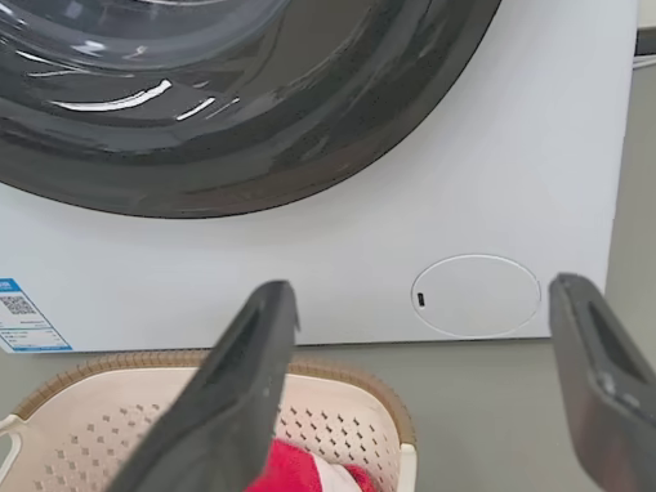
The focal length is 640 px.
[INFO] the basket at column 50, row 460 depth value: 510 millimetres
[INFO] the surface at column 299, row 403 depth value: 475 millimetres
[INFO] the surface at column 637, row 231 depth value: 600 millimetres
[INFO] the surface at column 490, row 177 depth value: 429 millimetres
